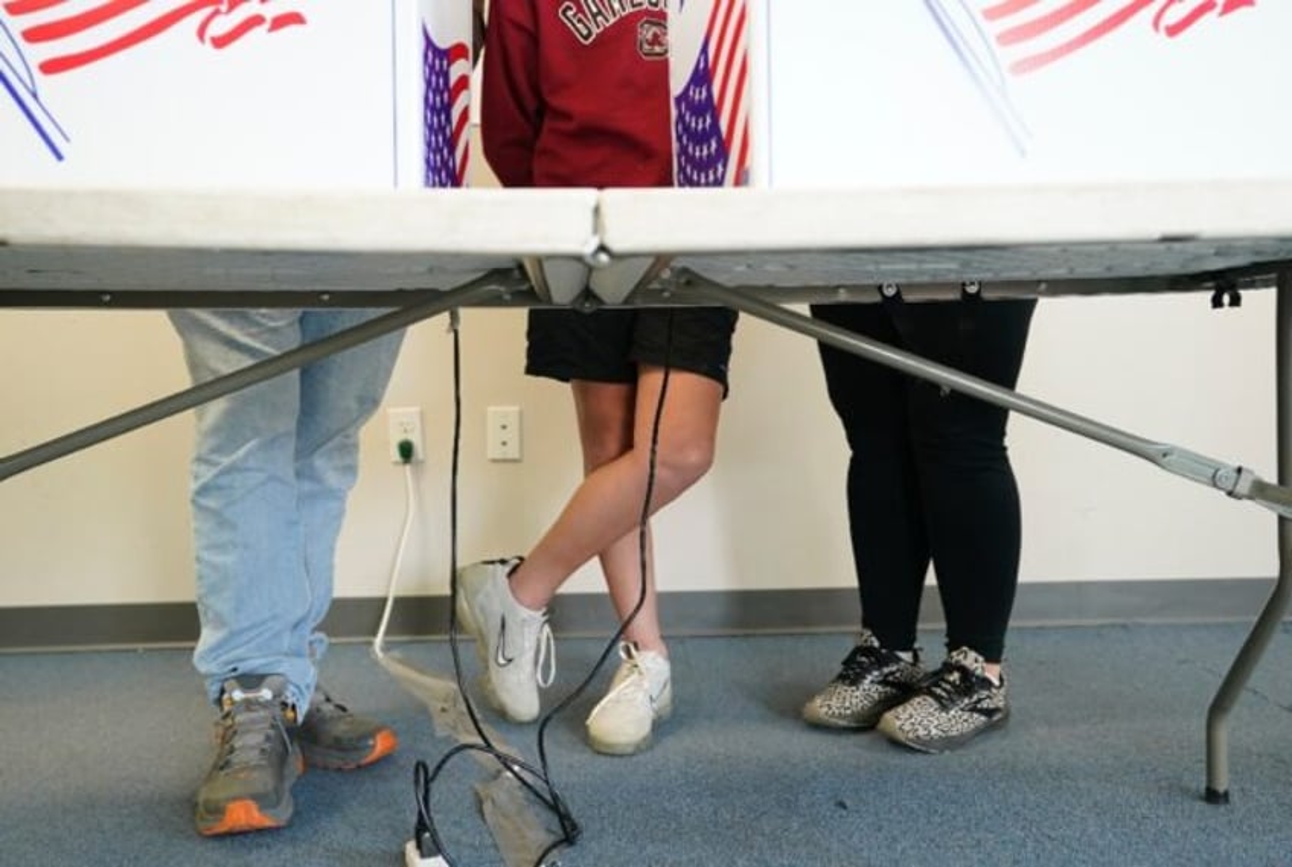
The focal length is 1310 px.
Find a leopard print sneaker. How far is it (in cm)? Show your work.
Pixel: (949, 706)
Edges: (892, 739), (1004, 675)
Span in the image = sqrt((1004 - 892)^2 + (739 - 675)^2) = 129 px
Physical span: about 20.7 cm
Depth = focal length * physical span / span in the image = 1310 * 20.7 / 129 = 210.2 cm
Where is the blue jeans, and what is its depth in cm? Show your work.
Pixel: (275, 486)
Edges: (256, 672), (290, 310)
Span in the image = sqrt((290 - 256)^2 + (672 - 310)^2) = 364 px
Physical span: about 53.0 cm
Depth = focal length * physical span / span in the image = 1310 * 53.0 / 364 = 190.7 cm
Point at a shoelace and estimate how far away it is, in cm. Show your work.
Pixel: (249, 729)
Edges: (238, 767), (262, 689)
Span in the image = sqrt((262 - 238)^2 + (767 - 689)^2) = 82 px
Physical span: about 11.7 cm
Depth = focal length * physical span / span in the image = 1310 * 11.7 / 82 = 186.9 cm
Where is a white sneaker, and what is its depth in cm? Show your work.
Pixel: (506, 639)
Edges: (479, 563), (534, 718)
Span in the image = sqrt((534 - 479)^2 + (718 - 563)^2) = 164 px
Physical span: about 29.2 cm
Depth = focal length * physical span / span in the image = 1310 * 29.2 / 164 = 233.2 cm
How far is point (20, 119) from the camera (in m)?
1.241
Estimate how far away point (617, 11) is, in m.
1.803
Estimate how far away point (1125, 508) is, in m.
2.957
